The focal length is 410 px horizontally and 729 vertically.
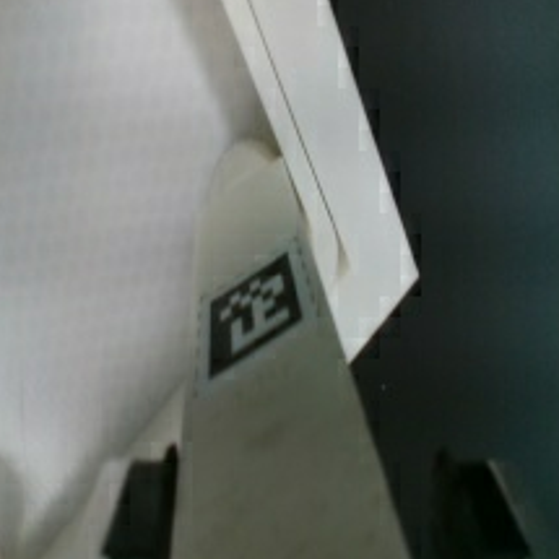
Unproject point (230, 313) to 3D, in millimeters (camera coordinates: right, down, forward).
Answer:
(-11, 4, 90)

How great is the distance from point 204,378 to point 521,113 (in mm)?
166

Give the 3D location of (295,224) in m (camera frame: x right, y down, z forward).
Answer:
(0.004, -0.008, 0.111)

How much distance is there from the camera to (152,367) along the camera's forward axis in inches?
7.13

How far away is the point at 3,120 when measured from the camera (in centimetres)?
15.0

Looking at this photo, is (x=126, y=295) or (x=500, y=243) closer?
(x=126, y=295)

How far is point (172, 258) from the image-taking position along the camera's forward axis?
17.1 centimetres

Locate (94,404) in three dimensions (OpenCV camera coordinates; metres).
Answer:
(-0.081, 0.031, 0.181)

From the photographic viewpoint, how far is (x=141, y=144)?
0.159 metres

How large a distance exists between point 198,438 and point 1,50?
12.2 centimetres

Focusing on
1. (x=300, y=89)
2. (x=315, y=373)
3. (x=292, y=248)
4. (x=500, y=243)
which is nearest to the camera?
(x=315, y=373)

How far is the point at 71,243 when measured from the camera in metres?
0.164

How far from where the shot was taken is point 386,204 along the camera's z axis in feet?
0.497

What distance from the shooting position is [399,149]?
0.176 m

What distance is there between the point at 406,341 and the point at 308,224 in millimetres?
77

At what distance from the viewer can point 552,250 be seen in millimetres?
200

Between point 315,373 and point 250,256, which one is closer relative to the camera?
point 315,373

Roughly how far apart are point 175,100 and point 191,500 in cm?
10.7

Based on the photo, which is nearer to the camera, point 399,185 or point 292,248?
point 292,248

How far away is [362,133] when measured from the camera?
0.143 meters

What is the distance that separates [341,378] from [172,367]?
12.5cm

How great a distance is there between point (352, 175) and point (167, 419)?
97 millimetres

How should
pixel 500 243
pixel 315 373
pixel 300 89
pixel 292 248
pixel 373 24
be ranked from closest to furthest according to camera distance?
pixel 315 373 < pixel 292 248 < pixel 300 89 < pixel 373 24 < pixel 500 243
